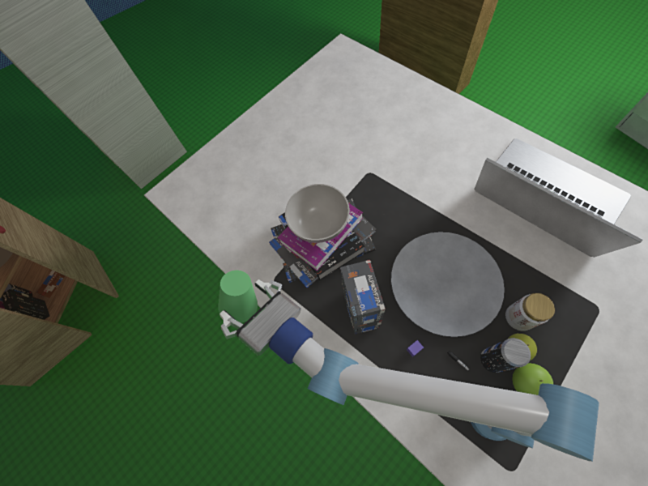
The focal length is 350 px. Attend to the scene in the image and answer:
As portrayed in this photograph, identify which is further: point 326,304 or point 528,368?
point 326,304

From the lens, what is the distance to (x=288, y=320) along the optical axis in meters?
0.613

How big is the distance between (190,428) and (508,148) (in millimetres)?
1470

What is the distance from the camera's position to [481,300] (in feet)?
2.744

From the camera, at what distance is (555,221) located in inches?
32.27

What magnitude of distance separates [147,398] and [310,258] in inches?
42.09

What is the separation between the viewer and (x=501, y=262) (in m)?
0.879

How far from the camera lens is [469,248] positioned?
2.904 feet

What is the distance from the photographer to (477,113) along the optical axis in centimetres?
108.2

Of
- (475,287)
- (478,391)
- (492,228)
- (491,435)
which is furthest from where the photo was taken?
(492,228)

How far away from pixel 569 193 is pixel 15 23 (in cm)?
172.6

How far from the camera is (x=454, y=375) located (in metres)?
0.781

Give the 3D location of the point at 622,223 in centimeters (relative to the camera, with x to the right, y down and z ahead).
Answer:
(76.0, -5.1, 89.5)

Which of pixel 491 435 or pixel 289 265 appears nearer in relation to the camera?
pixel 491 435

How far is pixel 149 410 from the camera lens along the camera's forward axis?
54.77 inches

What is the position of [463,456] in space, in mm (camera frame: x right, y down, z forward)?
(285, 435, 717)

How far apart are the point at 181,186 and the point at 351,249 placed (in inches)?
22.49

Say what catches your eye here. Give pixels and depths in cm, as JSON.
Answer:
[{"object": "bowl", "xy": [317, 213], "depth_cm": 87.3}, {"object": "box", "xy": [362, 296], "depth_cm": 68.4}, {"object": "cup", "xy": [237, 296], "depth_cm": 61.6}, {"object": "plate", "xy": [447, 284], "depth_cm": 86.3}]
